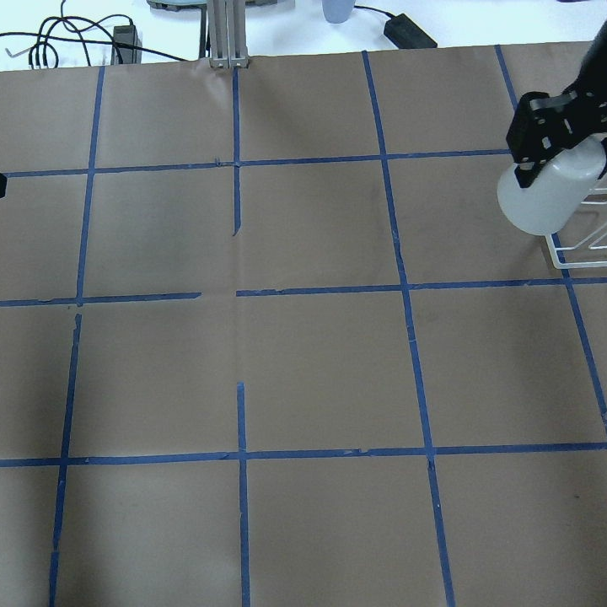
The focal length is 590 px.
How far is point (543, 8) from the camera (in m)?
1.190
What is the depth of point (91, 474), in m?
0.786
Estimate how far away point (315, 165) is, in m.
0.972
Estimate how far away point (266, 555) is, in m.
0.732
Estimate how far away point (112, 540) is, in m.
0.748
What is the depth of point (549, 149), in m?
0.495
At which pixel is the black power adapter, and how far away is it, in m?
(127, 34), 1.219 m
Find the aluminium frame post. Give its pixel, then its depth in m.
(227, 18), 0.968 m
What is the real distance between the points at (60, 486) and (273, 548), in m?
0.290
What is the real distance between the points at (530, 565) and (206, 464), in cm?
41.4
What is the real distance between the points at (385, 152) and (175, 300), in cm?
43.0
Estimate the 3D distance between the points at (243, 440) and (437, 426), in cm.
26.2
